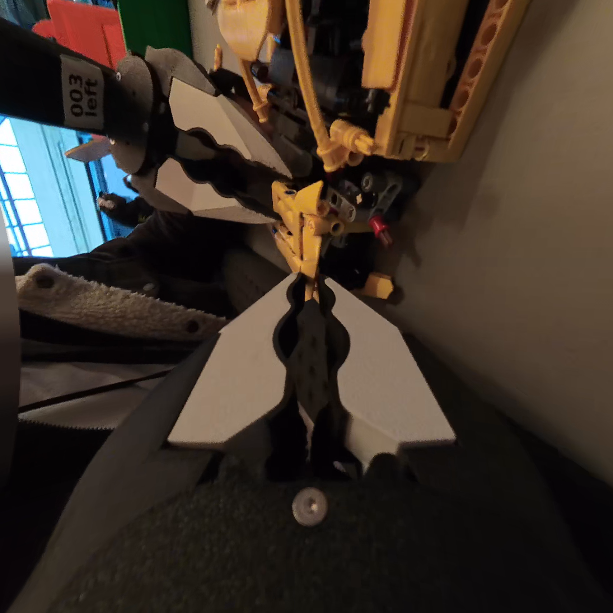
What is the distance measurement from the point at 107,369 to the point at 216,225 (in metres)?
0.218

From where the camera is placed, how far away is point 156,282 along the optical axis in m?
0.394

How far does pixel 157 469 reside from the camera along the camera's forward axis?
0.196 ft

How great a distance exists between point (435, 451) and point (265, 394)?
0.135 ft

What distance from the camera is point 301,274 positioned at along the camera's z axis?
13.6 centimetres

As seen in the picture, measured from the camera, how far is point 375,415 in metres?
0.069

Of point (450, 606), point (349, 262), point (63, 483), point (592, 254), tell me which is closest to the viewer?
point (450, 606)

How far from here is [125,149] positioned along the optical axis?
0.695 ft

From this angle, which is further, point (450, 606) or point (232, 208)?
point (232, 208)

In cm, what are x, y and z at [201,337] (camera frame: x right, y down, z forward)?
(-12.3, 3.6, 34.8)

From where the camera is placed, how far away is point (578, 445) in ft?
0.285

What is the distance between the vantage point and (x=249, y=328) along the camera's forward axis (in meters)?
0.098

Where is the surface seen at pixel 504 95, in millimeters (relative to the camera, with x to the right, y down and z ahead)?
(64, -68, 90)

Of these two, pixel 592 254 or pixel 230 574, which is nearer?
pixel 230 574

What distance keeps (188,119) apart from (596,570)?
26.4 centimetres

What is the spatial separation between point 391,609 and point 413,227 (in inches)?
5.03

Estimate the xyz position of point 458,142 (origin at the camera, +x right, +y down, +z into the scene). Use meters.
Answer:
(0.055, -0.059, 0.102)

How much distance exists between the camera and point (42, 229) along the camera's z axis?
503.1 cm

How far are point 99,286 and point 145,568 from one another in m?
0.337

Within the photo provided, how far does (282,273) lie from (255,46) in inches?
7.53

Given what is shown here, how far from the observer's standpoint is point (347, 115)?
102mm

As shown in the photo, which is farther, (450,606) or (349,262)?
(349,262)

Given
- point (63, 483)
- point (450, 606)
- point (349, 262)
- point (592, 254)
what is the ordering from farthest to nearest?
point (63, 483), point (349, 262), point (592, 254), point (450, 606)
